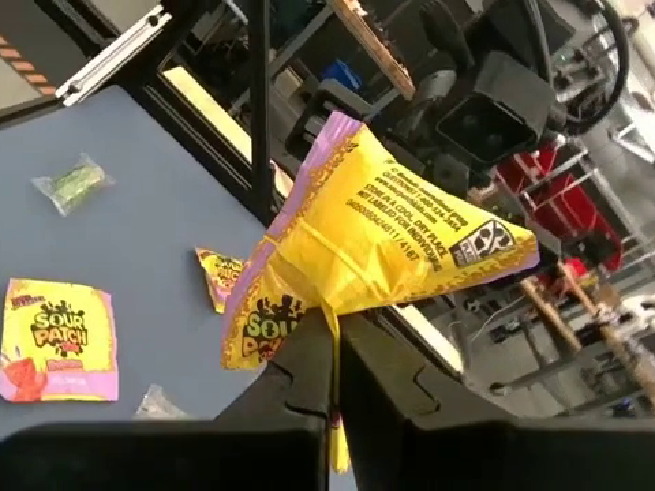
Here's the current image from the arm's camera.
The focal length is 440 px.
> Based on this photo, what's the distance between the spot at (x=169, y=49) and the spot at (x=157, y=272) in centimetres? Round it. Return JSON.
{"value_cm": 27}
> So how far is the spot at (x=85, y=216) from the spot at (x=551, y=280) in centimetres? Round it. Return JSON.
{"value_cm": 398}
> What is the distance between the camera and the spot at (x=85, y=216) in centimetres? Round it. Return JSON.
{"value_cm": 36}
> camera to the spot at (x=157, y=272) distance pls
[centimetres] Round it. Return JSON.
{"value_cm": 39}
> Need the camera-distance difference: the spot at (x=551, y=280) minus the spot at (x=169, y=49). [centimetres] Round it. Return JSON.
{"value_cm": 327}
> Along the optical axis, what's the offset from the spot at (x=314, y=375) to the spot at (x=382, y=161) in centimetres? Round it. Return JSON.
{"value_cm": 5}
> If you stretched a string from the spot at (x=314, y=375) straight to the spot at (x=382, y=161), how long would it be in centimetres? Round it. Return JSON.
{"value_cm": 7}
